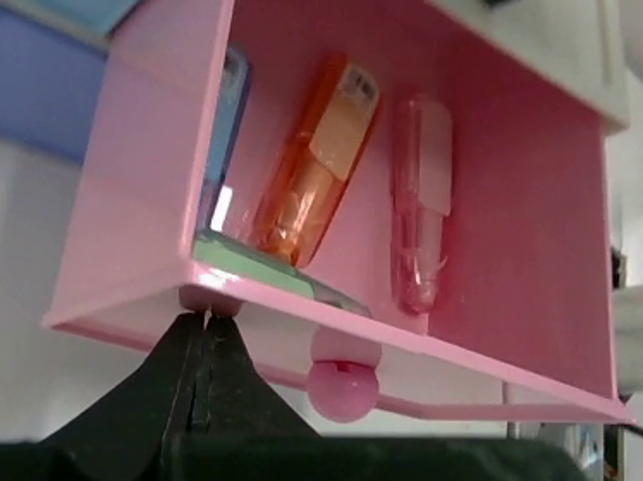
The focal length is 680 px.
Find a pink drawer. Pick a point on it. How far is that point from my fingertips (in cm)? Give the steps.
Where the fingertips would meet: at (201, 332), depth ≈ 14.9 cm
Pink drawer: at (513, 342), depth ≈ 22.5 cm
Ahead = object depth − fingertip depth = 22.5 − 14.9 = 7.6 cm
Right of the fingertips ≈ 10.1 cm
Down from the fingertips ≈ 1.3 cm
Total distance = √(ahead² + right² + down²) = √(7.6² + 10.1² + 1.3²) = 12.7 cm
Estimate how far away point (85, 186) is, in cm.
18.8
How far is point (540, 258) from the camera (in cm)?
22.5
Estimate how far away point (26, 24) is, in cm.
19.2
